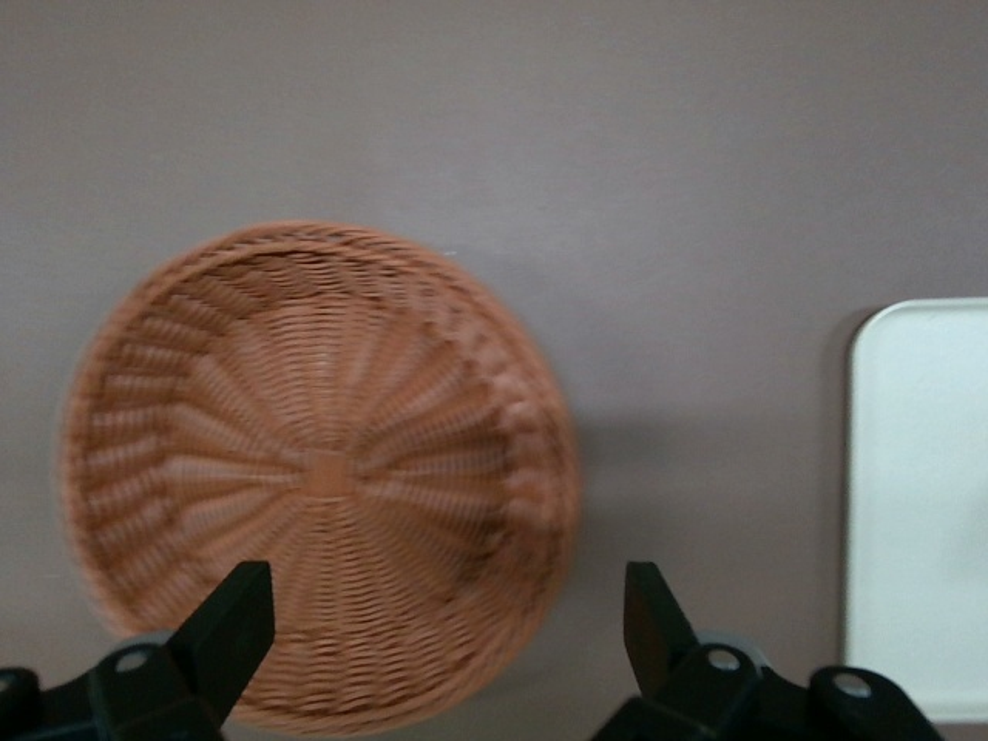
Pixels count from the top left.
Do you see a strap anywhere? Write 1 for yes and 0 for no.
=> 0
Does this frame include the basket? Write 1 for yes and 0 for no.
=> 1
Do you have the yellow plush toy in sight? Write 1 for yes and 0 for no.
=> 0
